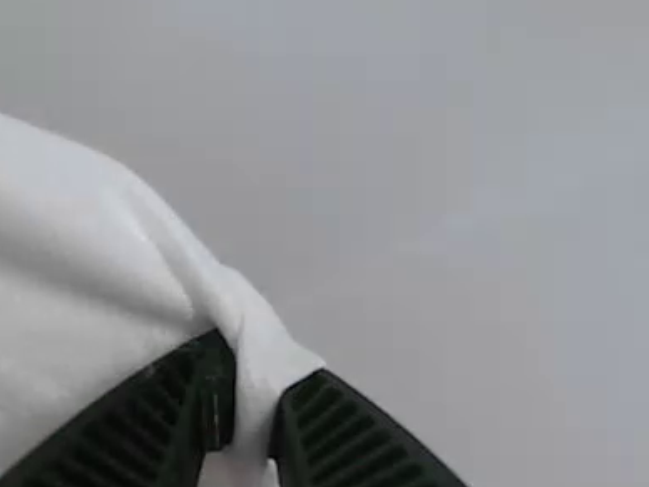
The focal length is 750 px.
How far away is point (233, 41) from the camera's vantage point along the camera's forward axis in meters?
0.564

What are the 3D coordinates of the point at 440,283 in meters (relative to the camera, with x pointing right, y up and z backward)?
(0.103, -0.036, -0.675)

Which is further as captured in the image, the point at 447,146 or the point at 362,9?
the point at 447,146

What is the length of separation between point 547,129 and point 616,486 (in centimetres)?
28.8

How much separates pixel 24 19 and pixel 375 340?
39.1cm

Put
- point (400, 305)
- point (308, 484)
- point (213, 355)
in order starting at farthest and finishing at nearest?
1. point (400, 305)
2. point (213, 355)
3. point (308, 484)

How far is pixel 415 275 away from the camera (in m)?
0.693

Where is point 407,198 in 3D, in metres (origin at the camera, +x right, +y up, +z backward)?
(0.077, 0.042, -0.700)

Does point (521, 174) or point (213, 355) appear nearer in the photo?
point (213, 355)

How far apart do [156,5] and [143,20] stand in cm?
1.6

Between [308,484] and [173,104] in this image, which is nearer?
[308,484]

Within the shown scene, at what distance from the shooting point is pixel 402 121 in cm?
63.3

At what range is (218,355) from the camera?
0.400ft

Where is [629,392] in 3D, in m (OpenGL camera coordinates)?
(0.217, -0.105, -0.549)

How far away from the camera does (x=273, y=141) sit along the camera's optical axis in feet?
2.098

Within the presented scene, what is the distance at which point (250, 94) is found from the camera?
23.67 inches

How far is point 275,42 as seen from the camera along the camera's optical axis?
22.35 inches

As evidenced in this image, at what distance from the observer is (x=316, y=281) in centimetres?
75.6

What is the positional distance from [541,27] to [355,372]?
1.074ft

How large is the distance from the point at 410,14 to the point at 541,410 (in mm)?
311

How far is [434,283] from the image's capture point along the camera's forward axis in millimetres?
679

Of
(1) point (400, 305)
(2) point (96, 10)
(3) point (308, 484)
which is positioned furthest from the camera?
(1) point (400, 305)

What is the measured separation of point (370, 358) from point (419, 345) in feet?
0.155
